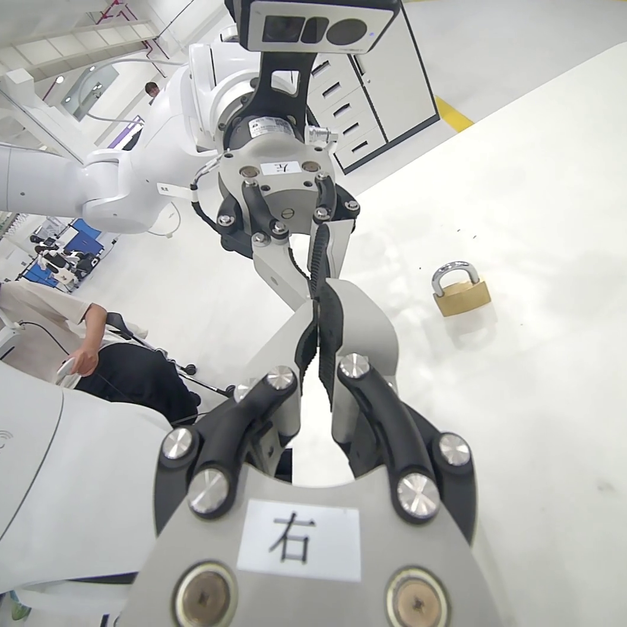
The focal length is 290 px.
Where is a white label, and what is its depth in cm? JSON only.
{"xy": [287, 538], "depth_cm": 5.1}
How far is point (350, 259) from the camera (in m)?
0.420
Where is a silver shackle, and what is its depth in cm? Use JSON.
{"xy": [453, 266], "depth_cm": 23.8}
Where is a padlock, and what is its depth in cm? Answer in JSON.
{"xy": [463, 297], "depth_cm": 25.6}
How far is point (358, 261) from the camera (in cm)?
40.8
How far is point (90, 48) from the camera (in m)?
4.382
